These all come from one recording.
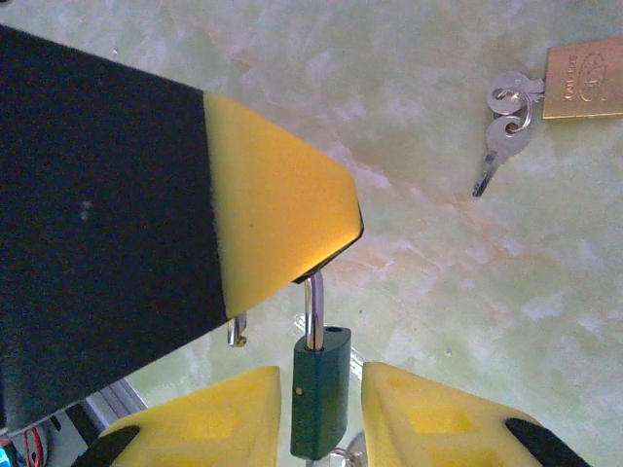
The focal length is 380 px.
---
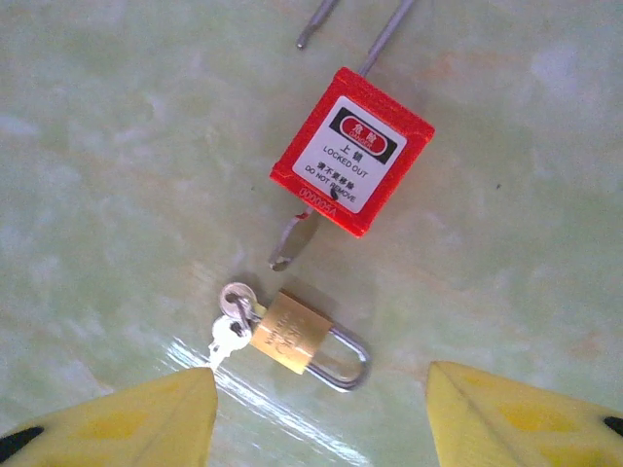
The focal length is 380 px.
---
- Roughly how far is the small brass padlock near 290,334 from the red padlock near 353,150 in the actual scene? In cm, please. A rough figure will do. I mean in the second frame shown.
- 7 cm
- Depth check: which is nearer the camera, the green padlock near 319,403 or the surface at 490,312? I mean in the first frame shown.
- the green padlock near 319,403
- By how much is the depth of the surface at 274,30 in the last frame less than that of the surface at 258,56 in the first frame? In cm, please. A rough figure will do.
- 6 cm
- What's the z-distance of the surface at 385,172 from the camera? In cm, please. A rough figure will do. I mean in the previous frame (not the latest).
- 17 cm
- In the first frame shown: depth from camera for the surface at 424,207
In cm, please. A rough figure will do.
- 16 cm
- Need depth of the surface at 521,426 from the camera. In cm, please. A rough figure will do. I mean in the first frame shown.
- 6 cm
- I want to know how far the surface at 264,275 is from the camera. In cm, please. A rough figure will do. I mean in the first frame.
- 6 cm
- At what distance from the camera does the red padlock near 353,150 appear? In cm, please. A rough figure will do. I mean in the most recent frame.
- 13 cm
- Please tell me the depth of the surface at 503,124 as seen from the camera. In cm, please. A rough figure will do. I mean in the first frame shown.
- 14 cm
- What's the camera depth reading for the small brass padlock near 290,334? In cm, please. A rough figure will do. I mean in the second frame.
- 14 cm
